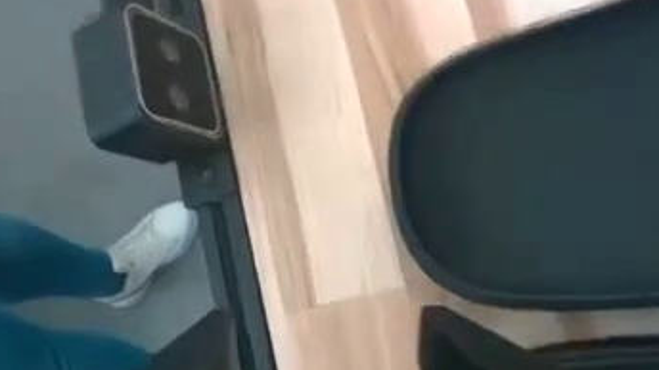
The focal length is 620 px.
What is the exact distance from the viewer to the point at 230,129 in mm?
241

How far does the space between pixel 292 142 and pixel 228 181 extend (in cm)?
2.9

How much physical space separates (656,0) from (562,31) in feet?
0.07

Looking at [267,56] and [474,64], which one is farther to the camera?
[267,56]

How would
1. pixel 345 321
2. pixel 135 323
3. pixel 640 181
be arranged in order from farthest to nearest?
pixel 135 323 > pixel 345 321 > pixel 640 181

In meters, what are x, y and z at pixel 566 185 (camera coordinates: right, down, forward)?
(0.060, 0.000, 0.165)

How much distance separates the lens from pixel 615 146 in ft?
0.53

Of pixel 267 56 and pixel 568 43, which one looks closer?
pixel 568 43

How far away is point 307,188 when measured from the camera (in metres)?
0.22

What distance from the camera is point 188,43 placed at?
0.759 ft

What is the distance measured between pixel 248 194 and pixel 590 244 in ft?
0.40

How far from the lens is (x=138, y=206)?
46.29 inches

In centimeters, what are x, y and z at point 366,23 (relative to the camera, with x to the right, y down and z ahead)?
(1.3, -5.7, 22.6)

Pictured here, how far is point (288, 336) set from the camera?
0.22 meters

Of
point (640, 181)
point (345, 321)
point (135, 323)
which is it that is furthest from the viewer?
point (135, 323)

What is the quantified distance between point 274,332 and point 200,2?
0.14 metres

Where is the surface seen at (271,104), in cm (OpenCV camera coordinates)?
(-2.3, -3.0, 23.6)

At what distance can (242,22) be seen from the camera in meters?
0.25

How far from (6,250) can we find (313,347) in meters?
0.76

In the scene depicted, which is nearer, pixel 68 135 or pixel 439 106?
pixel 439 106

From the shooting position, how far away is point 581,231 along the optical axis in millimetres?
161

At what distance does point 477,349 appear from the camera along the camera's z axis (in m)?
0.09
